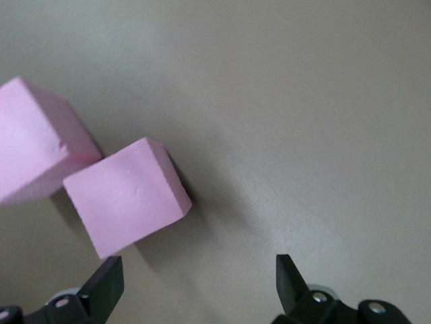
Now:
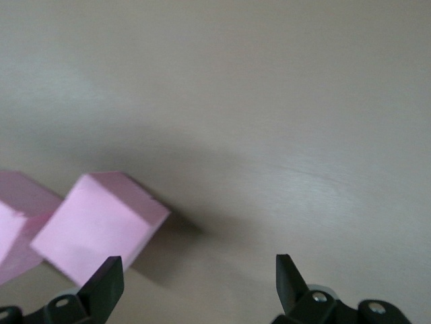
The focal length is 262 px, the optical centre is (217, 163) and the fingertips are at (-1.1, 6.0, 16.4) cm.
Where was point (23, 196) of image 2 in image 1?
[68, 129]
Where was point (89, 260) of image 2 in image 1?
[111, 221]
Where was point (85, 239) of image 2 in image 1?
[115, 199]
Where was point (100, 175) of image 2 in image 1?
[152, 145]
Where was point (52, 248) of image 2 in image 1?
[81, 193]
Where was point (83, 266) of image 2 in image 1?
[102, 224]
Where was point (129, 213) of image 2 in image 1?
[169, 193]
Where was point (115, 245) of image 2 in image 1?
[142, 218]
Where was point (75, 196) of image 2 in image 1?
[125, 154]
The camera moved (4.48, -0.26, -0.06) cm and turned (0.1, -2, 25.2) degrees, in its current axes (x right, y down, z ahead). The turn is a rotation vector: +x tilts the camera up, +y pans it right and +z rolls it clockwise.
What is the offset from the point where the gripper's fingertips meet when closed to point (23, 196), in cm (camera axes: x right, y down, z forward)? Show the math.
Match in image 1: (68, 129)
Lens distortion: small
Corrected for the turn = (68, 129) rotated by (-0.1, 2, -25.2) degrees = (79, 194)
Shift in x = 79 - 23 = 56 px
Pixels from centre = 79 - 217 = -138 px
Depth = (focal length * move right - pixels from centre * move ahead) / shift = (262 * 4.48 - (-138) * (-0.06)) / 56 = (1173.76 - 8.28) / 56 = 1165.48 / 56 = 20.8 cm
Right of the camera: about -15.6 cm
Down from the camera: about 2.7 cm
From the fingertips = (right, down, depth) - fingertips = (-15.6, 2.7, 20.8) - (-1.1, 6.0, 16.4) = (-14.5, -3.3, 4.4) cm
Between the fingers? no
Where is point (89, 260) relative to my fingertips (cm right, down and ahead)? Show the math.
Match in image 1: (111, 221)
Lens distortion: small
Corrected for the turn = (111, 221) rotated by (-0.1, 2, -25.2) degrees = (155, 258)
Shift in x = 155 - 89 = 66 px
Pixels from centre = 155 - 217 = -62 px
Depth = (focal length * move right - pixels from centre * move ahead) / shift = (262 * 4.48 - (-62) * (-0.06)) / 66 = (1173.76 - 3.72) / 66 = 1170.04 / 66 = 17.7 cm
Right of the camera: about -8.7 cm
Down from the camera: about 6.7 cm
From the fingertips = (right, down, depth) - fingertips = (-8.7, 6.7, 17.7) - (-1.1, 6.0, 16.4) = (-7.6, 0.7, 1.3) cm
Between the fingers? no
